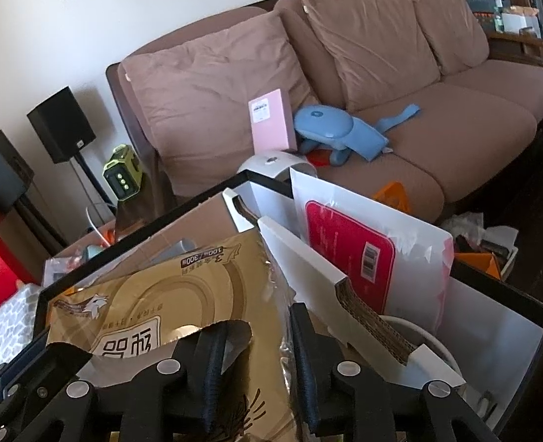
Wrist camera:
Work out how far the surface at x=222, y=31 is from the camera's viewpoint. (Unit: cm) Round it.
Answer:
Around 84 cm
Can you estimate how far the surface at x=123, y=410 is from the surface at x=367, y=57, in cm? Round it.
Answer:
Around 117 cm
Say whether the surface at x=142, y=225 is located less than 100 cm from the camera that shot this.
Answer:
Yes
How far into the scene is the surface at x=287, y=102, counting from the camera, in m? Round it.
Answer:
Around 0.77 m
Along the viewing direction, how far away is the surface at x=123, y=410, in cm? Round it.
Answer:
Around 6 cm
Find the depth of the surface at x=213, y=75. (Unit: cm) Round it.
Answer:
Around 82 cm
